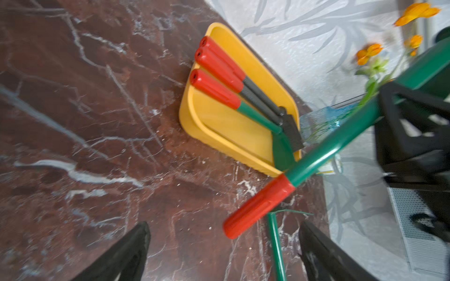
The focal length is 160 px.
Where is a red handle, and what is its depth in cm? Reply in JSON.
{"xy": [207, 42], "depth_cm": 25.6}
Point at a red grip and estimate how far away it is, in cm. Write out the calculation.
Position in the image: (277, 190)
Opposite edges: (225, 234), (289, 180)
Size in pixels = √((289 - 225)² + (234 - 180)²) = 84 px
Real size ≈ 11.0 cm
Depth = focal length × real size / size in pixels = 160 × 11.0 / 84 = 21.0 cm
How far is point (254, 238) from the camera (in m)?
0.355
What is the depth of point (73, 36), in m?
0.220
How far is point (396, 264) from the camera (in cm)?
53.7
